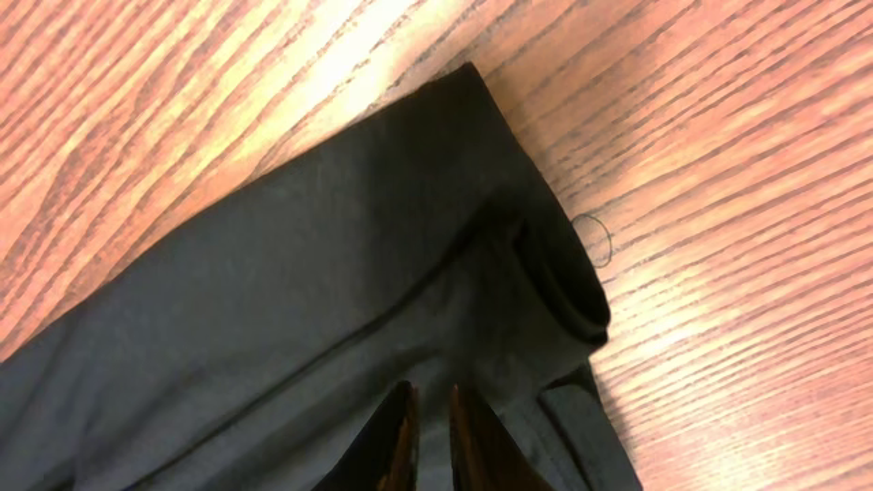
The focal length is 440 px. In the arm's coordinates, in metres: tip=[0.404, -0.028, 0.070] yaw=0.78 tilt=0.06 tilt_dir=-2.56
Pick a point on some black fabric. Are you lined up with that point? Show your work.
Black fabric: at (386, 266)
Spot straight below the gripper: (445, 256)
Error right in the image: about -0.023 m
Error up in the image: about -0.004 m
Image right, in the arm's axes = (cos(yaw), sin(yaw)) = (cos(0.78), sin(0.78)) = (0.711, 0.703)
Image up, in the arm's axes = (-sin(yaw), cos(yaw)) = (-0.703, 0.711)
Move = error right * image right + error up * image up = -0.023 * (0.711, 0.703) + (-0.004) * (-0.703, 0.711) = (-0.014, -0.019) m
New position = tip + move = (0.404, -0.028) + (-0.014, -0.019) = (0.390, -0.047) m
Distance to move = sqrt((-0.014)^2 + (-0.019)^2) = 0.024 m
Lined up (within 0.02 m)? 0.024 >= 0.02, so no
